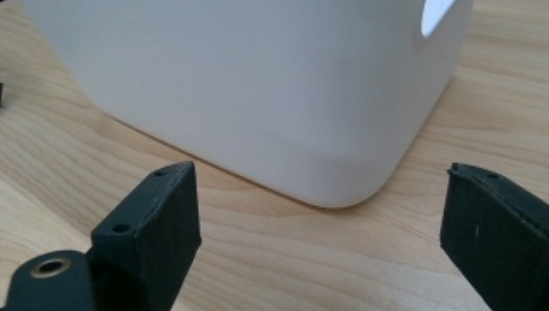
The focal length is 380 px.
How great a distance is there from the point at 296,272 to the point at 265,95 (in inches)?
3.54

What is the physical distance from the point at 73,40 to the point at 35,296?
207mm

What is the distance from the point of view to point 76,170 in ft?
0.888

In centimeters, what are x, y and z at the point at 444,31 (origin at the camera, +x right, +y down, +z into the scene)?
(8.3, -6.0, 18.2)

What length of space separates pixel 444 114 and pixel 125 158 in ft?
0.725

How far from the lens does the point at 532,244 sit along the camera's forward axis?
0.219 ft

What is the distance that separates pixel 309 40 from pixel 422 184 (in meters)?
0.124

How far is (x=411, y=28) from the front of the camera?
0.451 ft

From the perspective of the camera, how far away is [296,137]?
6.57 inches

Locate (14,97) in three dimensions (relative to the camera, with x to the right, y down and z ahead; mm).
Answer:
(-238, -53, 355)

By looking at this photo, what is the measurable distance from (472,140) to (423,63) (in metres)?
0.083

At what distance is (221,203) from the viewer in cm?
22.7

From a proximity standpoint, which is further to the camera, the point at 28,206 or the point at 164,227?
the point at 28,206

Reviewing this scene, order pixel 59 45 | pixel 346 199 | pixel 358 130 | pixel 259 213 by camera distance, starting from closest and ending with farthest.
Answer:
pixel 358 130 → pixel 346 199 → pixel 259 213 → pixel 59 45

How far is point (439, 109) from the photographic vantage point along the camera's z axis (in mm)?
248

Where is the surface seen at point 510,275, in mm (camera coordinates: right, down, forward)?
(48, 24, 72)

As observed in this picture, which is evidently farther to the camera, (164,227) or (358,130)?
(358,130)

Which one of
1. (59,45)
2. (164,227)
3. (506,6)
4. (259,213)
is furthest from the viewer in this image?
(506,6)

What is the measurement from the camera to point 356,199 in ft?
0.640

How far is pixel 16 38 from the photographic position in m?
0.445

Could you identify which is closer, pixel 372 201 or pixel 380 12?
pixel 380 12

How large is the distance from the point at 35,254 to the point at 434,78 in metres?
0.250

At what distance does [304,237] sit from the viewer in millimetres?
199
